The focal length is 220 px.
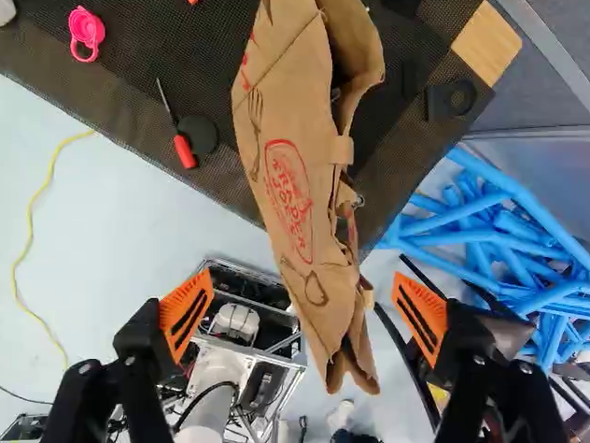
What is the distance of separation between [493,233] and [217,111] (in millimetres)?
1242

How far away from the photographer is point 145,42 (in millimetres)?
414

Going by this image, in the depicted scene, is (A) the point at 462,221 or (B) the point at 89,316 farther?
(B) the point at 89,316

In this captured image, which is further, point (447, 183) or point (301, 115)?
point (447, 183)

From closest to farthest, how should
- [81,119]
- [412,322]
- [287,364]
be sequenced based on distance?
[412,322] < [81,119] < [287,364]

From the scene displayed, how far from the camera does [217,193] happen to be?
49.8 centimetres

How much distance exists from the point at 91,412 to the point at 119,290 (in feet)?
5.197

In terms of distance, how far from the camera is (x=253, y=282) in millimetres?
1137

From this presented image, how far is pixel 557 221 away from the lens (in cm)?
91.7

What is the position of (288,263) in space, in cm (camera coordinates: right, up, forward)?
(-1.0, -7.6, 40.6)

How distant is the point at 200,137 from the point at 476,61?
1.838ft

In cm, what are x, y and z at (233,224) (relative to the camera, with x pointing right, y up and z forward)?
(-32.3, -1.9, 120.4)

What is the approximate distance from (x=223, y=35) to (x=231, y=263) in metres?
0.951

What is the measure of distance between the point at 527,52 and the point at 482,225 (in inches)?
31.76

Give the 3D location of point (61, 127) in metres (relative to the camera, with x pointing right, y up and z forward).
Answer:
(-1.085, 0.435, 1.056)

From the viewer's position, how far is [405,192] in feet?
1.623

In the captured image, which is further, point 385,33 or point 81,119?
point 81,119

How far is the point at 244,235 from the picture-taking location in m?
1.224

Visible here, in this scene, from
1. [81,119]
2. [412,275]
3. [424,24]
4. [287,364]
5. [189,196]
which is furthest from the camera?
[412,275]

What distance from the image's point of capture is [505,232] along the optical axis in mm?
1037

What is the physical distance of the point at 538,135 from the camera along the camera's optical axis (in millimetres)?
619

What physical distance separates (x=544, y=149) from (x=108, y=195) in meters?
1.805

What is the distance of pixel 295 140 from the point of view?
23.4cm
